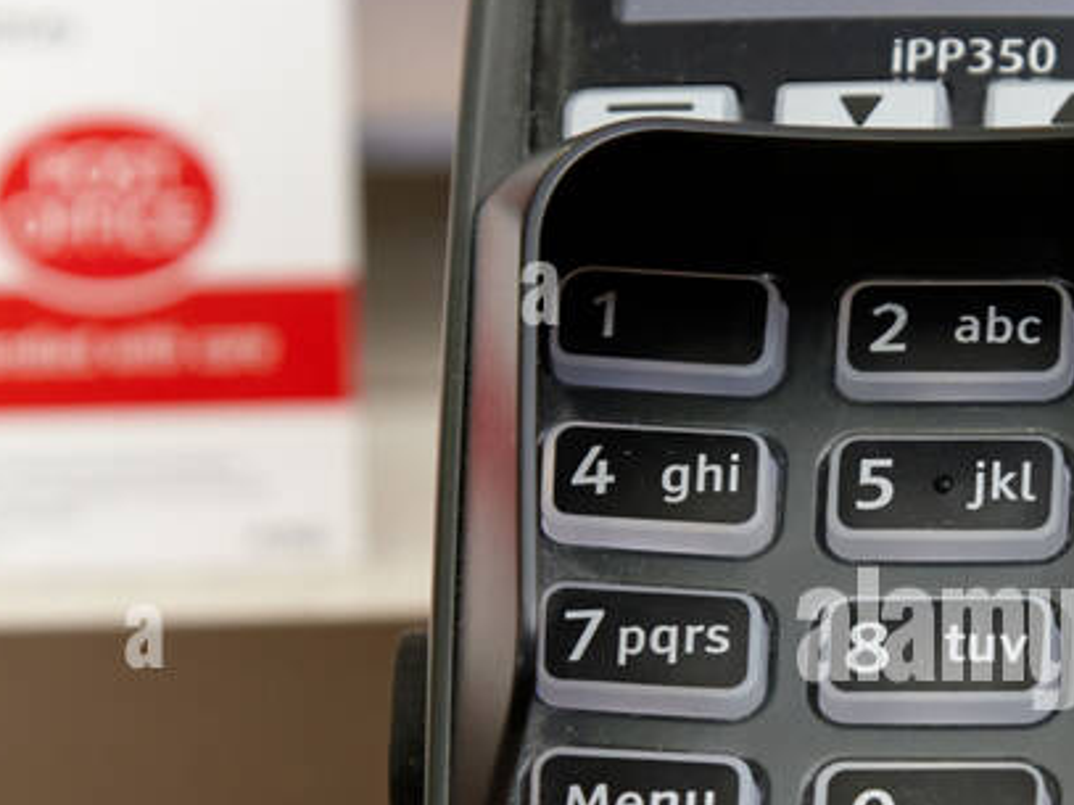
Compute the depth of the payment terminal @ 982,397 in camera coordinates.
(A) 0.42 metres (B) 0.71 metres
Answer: (A) 0.42 metres
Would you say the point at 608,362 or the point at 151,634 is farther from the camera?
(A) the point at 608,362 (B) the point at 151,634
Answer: (B) the point at 151,634
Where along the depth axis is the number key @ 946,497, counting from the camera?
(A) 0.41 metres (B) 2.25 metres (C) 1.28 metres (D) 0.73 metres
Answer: (A) 0.41 metres
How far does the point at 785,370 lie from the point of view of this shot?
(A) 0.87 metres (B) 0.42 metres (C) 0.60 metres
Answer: (B) 0.42 metres
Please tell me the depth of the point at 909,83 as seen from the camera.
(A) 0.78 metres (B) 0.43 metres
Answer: (B) 0.43 metres
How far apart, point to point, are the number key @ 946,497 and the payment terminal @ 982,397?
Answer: 0.01 metres
